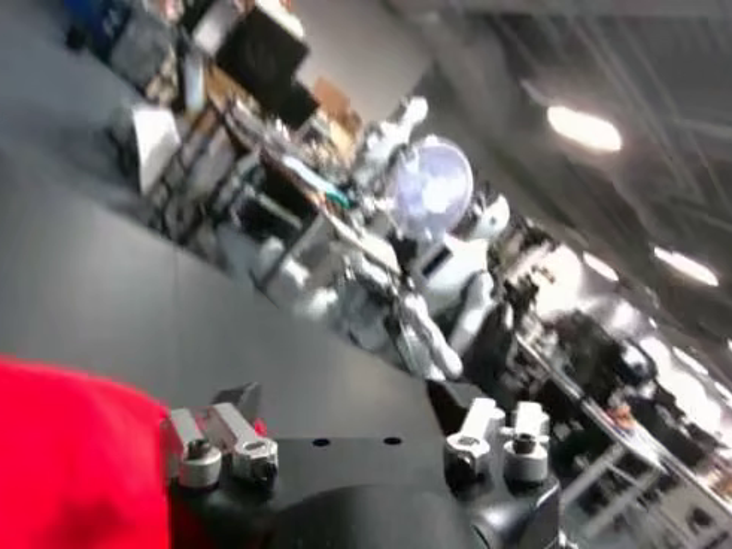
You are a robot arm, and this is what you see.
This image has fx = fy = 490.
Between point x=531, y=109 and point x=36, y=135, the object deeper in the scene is point x=531, y=109.
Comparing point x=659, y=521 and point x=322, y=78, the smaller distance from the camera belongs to point x=659, y=521.
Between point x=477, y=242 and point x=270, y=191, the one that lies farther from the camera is point x=270, y=191.
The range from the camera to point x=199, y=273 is 0.6 meters.
